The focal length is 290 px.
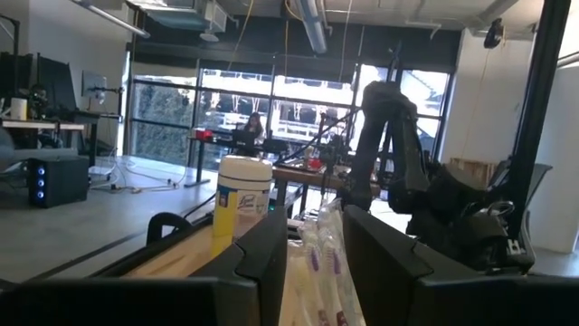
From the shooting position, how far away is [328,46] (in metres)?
4.594

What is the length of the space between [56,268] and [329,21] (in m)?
4.513

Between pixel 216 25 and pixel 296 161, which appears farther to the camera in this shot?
pixel 216 25

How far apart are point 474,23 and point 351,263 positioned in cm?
525.0

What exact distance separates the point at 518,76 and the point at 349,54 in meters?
2.388

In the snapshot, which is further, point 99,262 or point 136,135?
point 136,135

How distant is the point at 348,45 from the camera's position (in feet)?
14.979

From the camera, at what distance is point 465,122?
4.278m

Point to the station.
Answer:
(318, 249)

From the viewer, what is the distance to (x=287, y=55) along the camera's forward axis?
4701 millimetres

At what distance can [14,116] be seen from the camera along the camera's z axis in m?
2.771

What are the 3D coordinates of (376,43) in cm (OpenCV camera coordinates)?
(132.7, -190.4, 452.8)

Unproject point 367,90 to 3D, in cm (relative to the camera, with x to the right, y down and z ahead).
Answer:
(16.7, -16.6, 64.1)

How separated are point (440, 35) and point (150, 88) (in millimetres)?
4795

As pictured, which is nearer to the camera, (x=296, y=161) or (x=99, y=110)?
(x=296, y=161)

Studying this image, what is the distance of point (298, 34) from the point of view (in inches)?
183.56

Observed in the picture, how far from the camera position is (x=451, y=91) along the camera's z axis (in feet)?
14.270

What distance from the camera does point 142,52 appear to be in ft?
16.781
